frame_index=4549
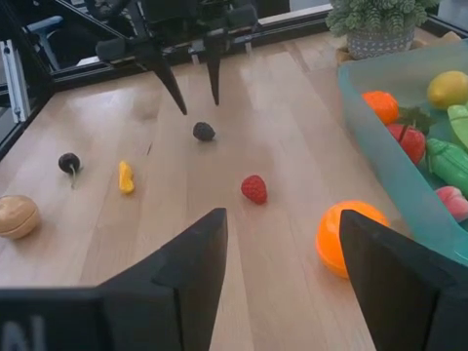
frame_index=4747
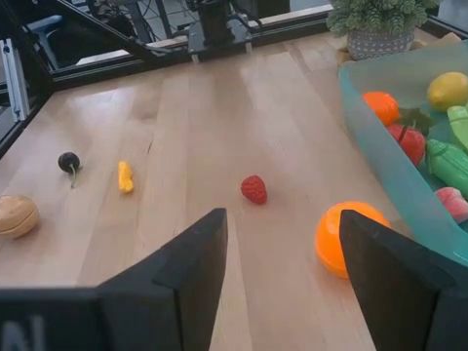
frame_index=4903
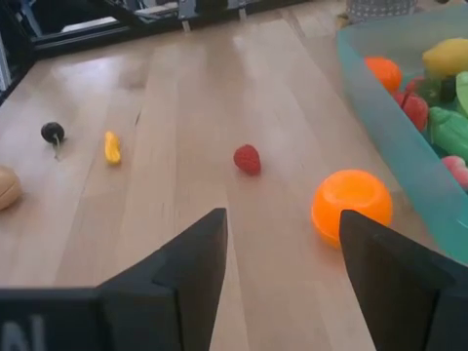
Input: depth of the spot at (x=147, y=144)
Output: 0.359 m
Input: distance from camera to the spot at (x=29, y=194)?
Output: 0.337 m
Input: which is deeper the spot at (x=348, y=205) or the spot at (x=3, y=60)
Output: The spot at (x=3, y=60)
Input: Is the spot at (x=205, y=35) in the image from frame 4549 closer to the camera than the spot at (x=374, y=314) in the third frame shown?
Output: No
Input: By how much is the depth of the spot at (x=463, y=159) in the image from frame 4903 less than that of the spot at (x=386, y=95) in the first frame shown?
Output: 0.098 m
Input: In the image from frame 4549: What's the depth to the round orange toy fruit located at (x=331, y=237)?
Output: 0.221 m
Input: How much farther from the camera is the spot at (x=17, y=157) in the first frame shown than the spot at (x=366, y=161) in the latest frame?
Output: 0.205 m
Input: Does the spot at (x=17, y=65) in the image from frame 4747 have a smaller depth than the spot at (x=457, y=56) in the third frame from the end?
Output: No
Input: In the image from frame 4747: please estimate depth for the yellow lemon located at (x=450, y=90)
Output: 0.321 m
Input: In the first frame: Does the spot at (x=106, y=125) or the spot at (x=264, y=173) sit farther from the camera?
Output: The spot at (x=106, y=125)
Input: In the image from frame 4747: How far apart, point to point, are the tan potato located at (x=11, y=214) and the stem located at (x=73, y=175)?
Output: 0.098 m
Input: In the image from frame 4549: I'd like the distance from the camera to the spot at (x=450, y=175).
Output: 0.254 m
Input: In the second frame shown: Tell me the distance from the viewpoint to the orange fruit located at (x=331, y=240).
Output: 0.221 m
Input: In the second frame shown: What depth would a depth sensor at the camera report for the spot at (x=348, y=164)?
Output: 0.322 m
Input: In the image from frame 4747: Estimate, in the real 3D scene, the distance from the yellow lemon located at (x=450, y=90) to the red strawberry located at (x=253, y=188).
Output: 0.241 m
